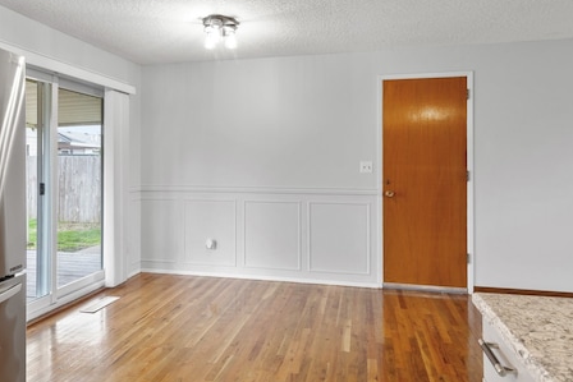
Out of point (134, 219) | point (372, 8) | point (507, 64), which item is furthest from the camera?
point (134, 219)

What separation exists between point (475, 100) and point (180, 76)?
3198mm

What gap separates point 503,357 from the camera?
3.12 ft

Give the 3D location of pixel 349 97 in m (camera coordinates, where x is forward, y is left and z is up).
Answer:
(4.01, -0.67, 1.00)

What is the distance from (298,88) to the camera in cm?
411

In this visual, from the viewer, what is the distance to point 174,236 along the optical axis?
4495 mm

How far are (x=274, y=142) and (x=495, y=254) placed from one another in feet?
8.21

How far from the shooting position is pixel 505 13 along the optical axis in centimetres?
296

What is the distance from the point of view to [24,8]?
271cm

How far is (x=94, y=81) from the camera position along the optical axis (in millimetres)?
3543

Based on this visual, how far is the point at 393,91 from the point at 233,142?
1.82 m

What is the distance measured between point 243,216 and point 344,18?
91.9 inches

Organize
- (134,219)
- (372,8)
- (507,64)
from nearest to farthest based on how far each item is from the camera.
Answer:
(372,8)
(507,64)
(134,219)

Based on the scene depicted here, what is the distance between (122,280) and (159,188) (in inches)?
43.6

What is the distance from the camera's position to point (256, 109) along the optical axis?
421 cm

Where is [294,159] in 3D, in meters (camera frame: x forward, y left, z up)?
(4.16, -0.09, 0.36)

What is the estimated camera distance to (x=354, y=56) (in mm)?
3971

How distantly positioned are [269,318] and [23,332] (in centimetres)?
179

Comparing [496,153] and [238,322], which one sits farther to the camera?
[496,153]

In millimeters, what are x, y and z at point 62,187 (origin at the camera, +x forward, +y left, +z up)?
(3380, 2042, 39)

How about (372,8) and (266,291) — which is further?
(266,291)

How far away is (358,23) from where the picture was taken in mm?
3140

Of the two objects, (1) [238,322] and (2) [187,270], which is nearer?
(1) [238,322]
